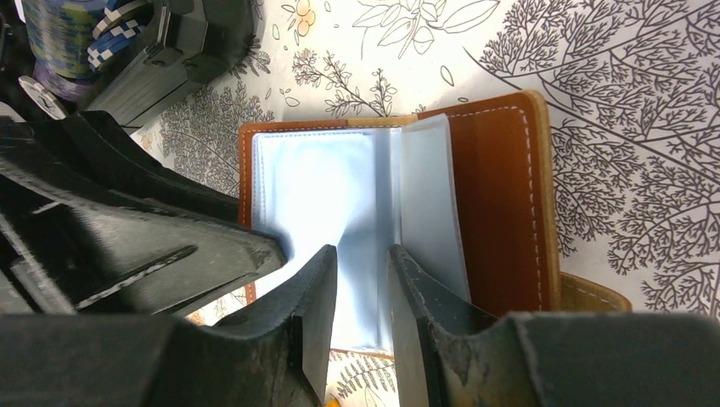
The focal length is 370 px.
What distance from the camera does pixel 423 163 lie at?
0.130 meters

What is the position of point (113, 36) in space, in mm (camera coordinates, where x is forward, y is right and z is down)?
(189, -130, -89)

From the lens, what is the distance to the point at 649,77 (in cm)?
9.7

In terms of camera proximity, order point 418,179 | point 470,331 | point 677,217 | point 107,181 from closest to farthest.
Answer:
point 470,331, point 677,217, point 418,179, point 107,181

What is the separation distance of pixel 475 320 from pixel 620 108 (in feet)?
0.251

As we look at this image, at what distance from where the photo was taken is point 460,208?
0.131 m

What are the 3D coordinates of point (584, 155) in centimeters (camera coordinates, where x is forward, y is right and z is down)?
(10.9, 6.6, -1.6)

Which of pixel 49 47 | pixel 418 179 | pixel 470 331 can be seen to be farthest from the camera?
pixel 49 47

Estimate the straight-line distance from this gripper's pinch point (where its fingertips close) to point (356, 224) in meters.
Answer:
0.012

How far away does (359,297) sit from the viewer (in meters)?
0.155

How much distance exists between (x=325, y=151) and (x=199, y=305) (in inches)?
3.40

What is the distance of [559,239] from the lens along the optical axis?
11.6cm

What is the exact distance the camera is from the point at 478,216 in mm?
126

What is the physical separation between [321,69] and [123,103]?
0.489ft

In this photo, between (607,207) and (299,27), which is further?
(299,27)

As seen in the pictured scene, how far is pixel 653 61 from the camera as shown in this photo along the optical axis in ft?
0.317

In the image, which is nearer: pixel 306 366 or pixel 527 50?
pixel 306 366

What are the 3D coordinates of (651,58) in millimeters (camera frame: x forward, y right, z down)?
(97, 77, -40)

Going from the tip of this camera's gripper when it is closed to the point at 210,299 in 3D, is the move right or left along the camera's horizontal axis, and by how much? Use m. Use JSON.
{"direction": "left", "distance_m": 0.065}

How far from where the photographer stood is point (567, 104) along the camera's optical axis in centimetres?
11.1

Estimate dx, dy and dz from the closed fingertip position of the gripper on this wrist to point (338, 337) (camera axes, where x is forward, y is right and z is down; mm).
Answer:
(10, -10, 38)

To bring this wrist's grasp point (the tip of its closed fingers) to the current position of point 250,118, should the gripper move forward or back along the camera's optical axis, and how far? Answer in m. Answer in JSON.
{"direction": "forward", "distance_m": 0.065}

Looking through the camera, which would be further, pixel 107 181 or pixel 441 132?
pixel 107 181

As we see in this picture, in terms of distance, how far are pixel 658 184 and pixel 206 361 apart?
0.116 meters

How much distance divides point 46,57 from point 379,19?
0.658 ft

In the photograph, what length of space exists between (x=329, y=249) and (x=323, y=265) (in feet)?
0.067

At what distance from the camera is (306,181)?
155 mm
